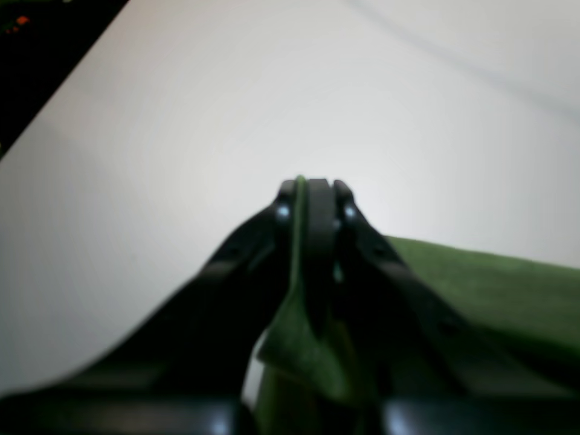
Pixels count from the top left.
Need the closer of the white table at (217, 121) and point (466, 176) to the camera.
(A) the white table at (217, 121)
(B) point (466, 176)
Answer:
B
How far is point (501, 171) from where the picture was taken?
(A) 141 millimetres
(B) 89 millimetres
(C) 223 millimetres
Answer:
C
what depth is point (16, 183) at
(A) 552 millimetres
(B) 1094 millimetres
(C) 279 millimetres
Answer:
C
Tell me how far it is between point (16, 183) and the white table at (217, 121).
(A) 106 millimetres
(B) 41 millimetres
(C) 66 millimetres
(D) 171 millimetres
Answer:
D
